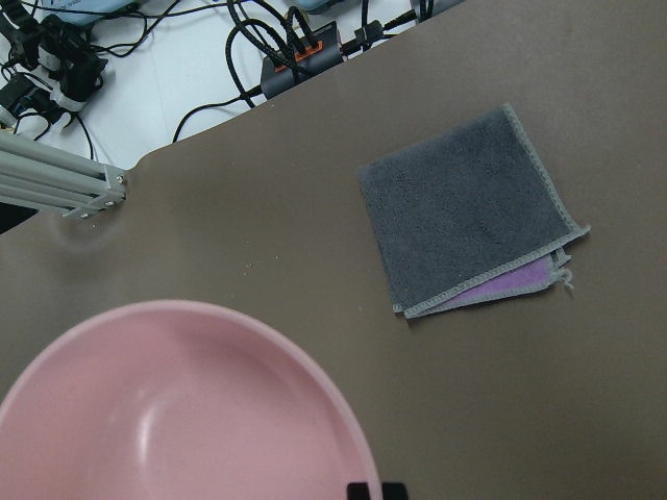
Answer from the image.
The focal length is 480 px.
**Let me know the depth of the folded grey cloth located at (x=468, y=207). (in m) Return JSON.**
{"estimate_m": 0.341}

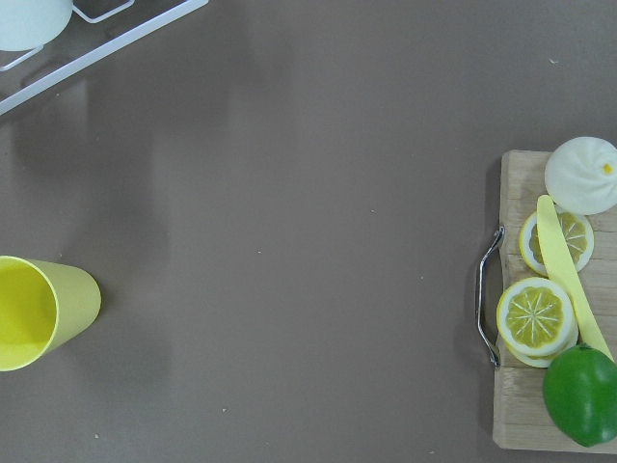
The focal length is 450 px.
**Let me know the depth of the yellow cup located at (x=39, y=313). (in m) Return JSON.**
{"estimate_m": 0.362}

